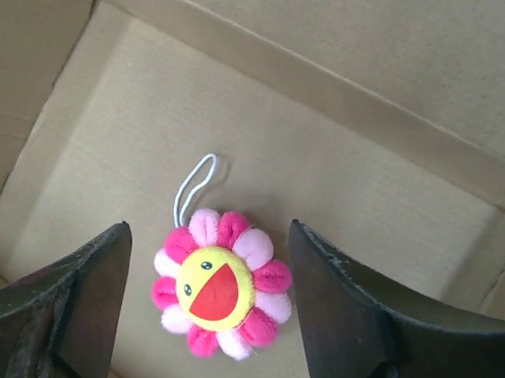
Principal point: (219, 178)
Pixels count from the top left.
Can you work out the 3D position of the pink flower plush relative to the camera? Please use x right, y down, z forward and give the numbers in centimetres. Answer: 0.1, 5.2, 18.5
